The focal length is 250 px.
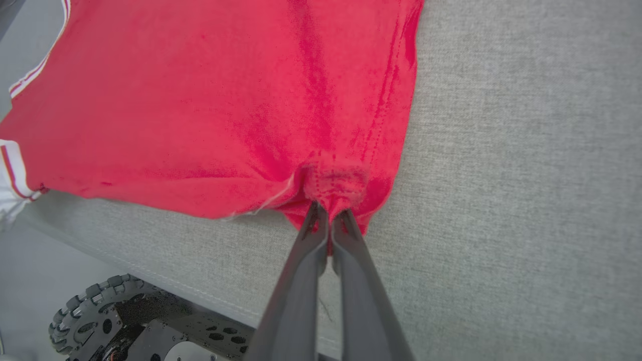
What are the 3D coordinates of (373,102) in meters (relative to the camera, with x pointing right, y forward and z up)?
(0.029, 0.134, 0.042)

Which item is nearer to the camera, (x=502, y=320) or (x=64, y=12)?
(x=502, y=320)

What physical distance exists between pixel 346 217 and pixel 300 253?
24 mm

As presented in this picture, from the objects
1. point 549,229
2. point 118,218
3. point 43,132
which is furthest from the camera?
point 43,132

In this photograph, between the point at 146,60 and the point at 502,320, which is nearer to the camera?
the point at 502,320

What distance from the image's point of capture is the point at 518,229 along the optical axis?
111 millimetres

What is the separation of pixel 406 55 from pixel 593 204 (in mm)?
113

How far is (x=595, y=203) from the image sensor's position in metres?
0.103

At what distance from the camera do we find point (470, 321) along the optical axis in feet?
0.374

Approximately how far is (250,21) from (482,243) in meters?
0.197

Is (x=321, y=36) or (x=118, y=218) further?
(x=118, y=218)

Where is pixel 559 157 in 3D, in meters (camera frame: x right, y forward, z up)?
(0.111, 0.110, 0.011)

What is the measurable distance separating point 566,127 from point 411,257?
0.096 meters

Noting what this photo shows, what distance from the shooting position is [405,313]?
0.124m

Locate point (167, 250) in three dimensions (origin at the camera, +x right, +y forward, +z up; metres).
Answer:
(-0.112, 0.180, -0.052)

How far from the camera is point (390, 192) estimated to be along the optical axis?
5.14 inches

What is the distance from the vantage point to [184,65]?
0.616 ft

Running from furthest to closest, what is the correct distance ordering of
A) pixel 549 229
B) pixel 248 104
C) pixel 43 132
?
1. pixel 43 132
2. pixel 248 104
3. pixel 549 229

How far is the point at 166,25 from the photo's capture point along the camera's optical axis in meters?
0.203

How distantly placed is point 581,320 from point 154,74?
0.306 meters

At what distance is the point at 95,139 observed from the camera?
0.205m

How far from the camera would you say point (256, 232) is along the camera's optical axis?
0.506 ft

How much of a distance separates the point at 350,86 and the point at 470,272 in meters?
0.114
